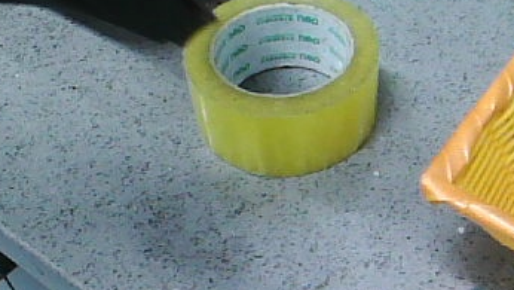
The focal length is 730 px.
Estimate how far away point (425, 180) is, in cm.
31.6
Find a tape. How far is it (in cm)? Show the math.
Location: (299, 133)
Edges: (189, 83), (376, 83)
Size in the image = 376 - 189 = 187 px
Physical size ≈ 10.2 cm
Distance from the camera = focal length · physical size / size in the image = 730 · 10.2 / 187 = 39.8 cm
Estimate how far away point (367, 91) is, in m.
0.40
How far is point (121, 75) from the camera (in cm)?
47.5
